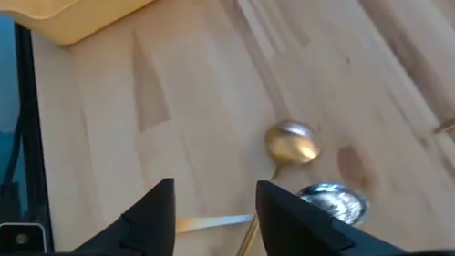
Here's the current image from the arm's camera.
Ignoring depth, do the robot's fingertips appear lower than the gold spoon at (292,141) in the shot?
Yes.
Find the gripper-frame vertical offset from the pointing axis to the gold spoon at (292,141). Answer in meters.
It's 0.022m down.
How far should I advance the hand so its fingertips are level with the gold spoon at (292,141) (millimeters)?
Something like 109mm.
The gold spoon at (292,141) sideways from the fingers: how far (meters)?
0.061m right or so.
